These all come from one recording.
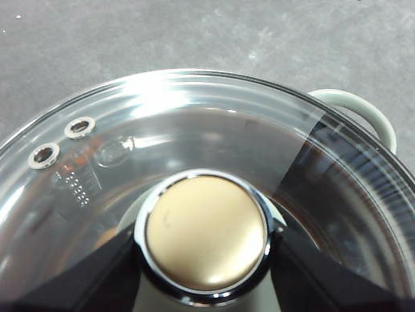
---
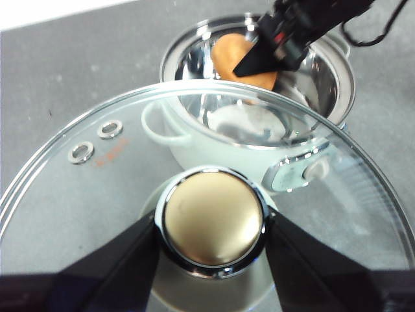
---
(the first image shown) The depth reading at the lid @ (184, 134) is 0.223 metres.
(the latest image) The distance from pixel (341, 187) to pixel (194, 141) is 0.240 metres.
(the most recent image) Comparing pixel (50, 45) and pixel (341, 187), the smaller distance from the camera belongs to pixel (341, 187).
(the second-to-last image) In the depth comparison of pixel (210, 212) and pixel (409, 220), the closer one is pixel (210, 212).
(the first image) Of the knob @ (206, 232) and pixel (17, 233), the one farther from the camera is pixel (17, 233).
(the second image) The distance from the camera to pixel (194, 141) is 0.330 metres.
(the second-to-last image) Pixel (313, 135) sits 0.213 metres from the camera.
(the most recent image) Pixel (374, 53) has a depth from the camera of 0.594 metres.
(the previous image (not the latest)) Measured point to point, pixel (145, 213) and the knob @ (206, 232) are 0.020 metres apart.
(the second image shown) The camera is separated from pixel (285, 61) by 0.331 metres.
